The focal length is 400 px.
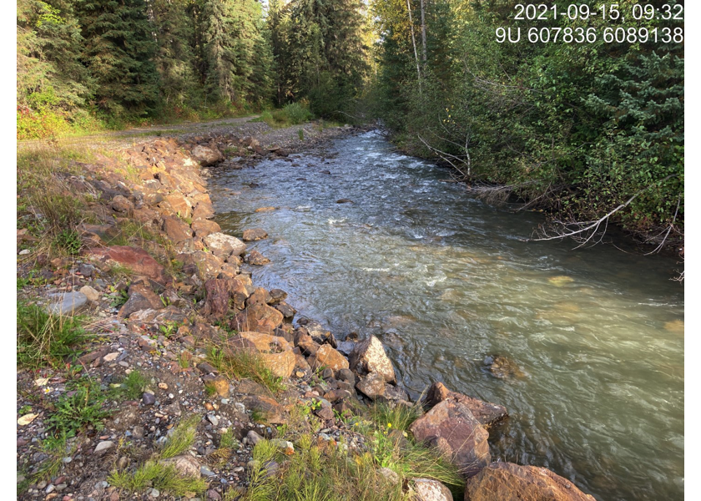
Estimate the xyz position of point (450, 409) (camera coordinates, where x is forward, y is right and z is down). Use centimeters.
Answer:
(413, 103, 165)

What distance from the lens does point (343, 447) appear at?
3.32 m

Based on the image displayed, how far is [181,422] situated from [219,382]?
600mm

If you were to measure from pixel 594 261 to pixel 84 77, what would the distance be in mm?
22244

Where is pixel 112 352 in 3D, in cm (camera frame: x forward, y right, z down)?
(368, -220, 94)

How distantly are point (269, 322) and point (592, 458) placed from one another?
4025mm

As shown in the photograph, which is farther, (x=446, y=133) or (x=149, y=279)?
(x=446, y=133)

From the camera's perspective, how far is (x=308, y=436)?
3.29 metres

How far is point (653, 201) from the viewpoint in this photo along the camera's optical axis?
7508 millimetres

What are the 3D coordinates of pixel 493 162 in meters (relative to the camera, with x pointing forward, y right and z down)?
(12.68, 4.55, -2.80)

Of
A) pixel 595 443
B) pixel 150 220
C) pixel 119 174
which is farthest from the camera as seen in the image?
pixel 119 174

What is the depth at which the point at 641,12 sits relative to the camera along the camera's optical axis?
737cm

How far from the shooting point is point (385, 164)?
19625 millimetres

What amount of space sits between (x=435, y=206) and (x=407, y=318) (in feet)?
22.0

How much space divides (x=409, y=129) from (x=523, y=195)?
10899mm

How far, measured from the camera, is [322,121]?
120 ft

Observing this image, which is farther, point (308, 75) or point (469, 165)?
point (308, 75)

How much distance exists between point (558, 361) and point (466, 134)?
36.5 ft

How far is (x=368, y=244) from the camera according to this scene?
9.79 metres

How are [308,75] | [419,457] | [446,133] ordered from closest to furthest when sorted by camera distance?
1. [419,457]
2. [446,133]
3. [308,75]

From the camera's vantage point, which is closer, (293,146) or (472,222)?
(472,222)

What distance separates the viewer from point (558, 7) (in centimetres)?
993

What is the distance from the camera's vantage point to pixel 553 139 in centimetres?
964
